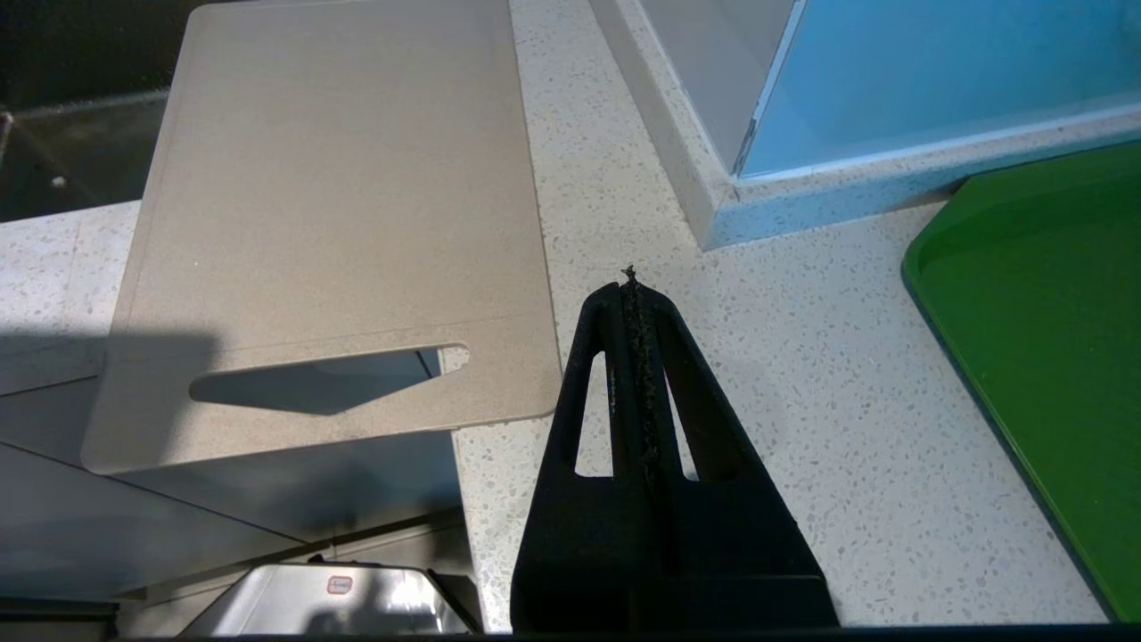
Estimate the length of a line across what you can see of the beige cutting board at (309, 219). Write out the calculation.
Real size ≈ 25.9 cm
Edge pixels: (133, 243), (533, 189)
Size in pixels = √((533 − 133)² + (243 − 189)²) = 404 px
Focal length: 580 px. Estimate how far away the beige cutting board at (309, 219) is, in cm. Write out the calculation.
Depth = focal length × real size / size in pixels = 580 × 25.9 / 404 = 37.2 cm
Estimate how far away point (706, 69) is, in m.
0.328
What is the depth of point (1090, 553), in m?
0.280
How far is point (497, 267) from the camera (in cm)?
35.7
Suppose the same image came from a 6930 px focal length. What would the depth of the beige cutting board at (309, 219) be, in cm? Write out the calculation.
Depth = focal length × real size / size in pixels = 6930 × 25.9 / 404 = 444.3 cm
